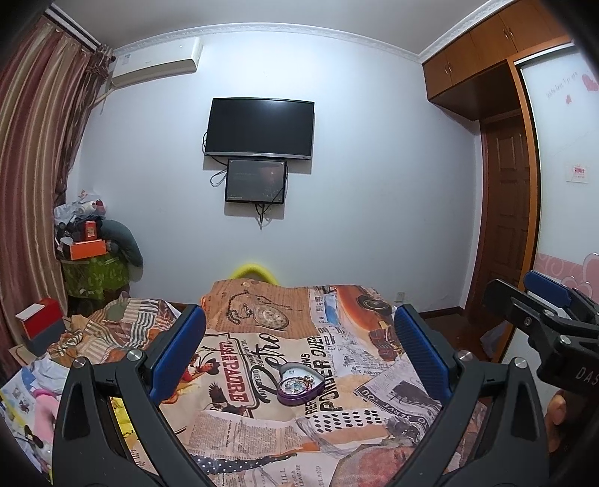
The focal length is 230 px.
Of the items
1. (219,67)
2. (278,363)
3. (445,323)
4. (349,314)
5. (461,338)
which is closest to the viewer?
(278,363)

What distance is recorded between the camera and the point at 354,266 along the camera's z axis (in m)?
1.74

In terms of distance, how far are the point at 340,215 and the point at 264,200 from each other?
1.819 ft

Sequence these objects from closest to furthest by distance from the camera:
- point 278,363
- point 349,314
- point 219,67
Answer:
point 278,363 → point 349,314 → point 219,67

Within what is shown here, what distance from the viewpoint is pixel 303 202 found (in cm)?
160.4

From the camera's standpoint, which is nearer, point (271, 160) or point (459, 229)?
point (271, 160)

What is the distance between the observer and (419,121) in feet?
5.29

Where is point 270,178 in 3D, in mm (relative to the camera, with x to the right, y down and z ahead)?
(-192, -416, 1475)

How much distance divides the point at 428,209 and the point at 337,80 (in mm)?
1308

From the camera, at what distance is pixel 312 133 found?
146.0 cm

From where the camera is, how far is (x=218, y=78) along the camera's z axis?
1.36 metres

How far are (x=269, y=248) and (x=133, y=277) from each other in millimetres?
1175

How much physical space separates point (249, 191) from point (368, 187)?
0.87 meters

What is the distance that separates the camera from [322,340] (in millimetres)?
621

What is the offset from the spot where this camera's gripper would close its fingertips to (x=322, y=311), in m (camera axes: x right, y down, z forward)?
(0.092, 0.255, 0.785)

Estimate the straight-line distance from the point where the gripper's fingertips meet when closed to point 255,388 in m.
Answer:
0.41

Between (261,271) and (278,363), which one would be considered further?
(261,271)

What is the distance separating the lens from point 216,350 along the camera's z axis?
0.53 metres

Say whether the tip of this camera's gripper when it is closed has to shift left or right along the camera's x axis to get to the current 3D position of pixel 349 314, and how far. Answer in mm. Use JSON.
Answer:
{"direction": "right", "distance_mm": 201}

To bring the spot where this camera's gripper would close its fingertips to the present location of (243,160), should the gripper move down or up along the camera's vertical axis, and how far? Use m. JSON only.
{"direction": "up", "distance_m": 0.570}

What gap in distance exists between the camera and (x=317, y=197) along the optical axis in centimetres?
161.1

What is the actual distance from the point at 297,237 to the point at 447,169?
1.50m

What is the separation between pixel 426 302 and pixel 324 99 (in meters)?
2.00

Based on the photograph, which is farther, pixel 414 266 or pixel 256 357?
pixel 414 266

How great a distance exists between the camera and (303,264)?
1.68 m

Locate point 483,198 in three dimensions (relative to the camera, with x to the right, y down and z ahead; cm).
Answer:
(179.1, -41.6, 168.8)

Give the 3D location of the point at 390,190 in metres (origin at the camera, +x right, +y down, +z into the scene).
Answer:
(0.710, -0.401, 1.673)
